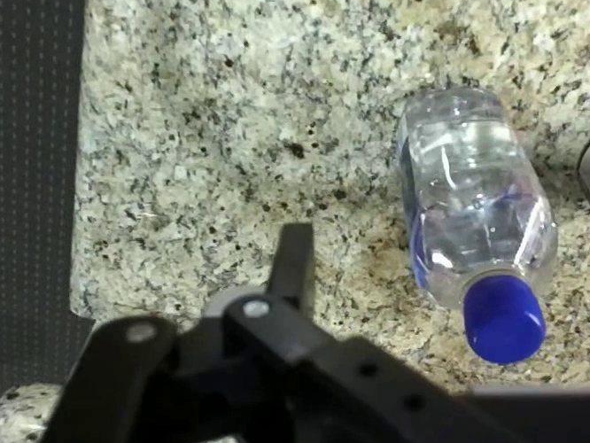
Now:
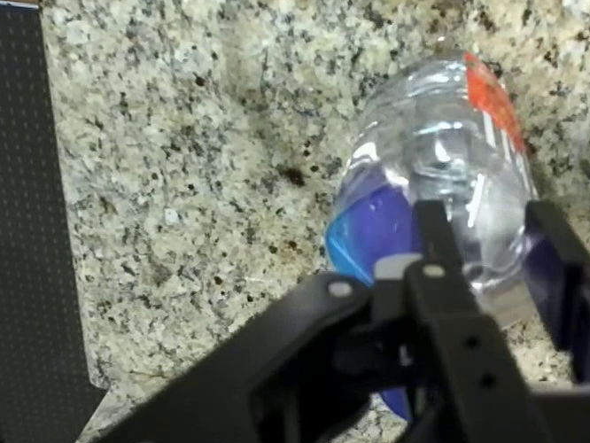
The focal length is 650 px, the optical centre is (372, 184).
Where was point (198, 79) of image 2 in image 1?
[228, 61]
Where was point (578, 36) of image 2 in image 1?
[539, 68]
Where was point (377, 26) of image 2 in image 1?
[388, 38]
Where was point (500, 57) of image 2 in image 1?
[480, 75]
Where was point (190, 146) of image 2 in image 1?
[209, 115]
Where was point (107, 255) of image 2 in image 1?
[113, 201]
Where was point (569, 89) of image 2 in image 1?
[526, 106]
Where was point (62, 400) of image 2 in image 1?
out of view
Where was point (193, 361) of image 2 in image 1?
on the gripper
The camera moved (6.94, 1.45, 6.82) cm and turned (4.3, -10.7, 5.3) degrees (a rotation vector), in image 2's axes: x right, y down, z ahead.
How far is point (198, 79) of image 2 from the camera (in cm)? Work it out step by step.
Same point in image 1: (228, 61)
Lens distortion: small
Corrected for the turn = (228, 61) rotated by (-4.3, 10.7, -5.3) degrees = (344, 121)
Shift in x = 344 − 198 = 146 px
Pixels from centre = 344 − 372 = -28 px
Depth = (focal length × move right − pixels from centre × move ahead) ÷ shift = (650 × 6.94 − (-28) × 6.82) ÷ 146 = (4511 − (-190.96)) ÷ 146 = 4701.96 ÷ 146 = 32.2 cm
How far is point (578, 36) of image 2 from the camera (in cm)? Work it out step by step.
Same point in image 1: (539, 68)
Lens distortion: small
Corrected for the turn = (539, 68) rotated by (-4.3, 10.7, -5.3) degrees = (663, 90)
Shift in x = 663 − 578 = 85 px
Pixels from centre = 663 − 372 = 291 px
Depth = (focal length × move right − pixels from centre × move ahead) ÷ shift = (650 × 6.94 − 291 × 6.82) ÷ 85 = (4511 − 1984.62) ÷ 85 = 2526.38 ÷ 85 = 29.7 cm
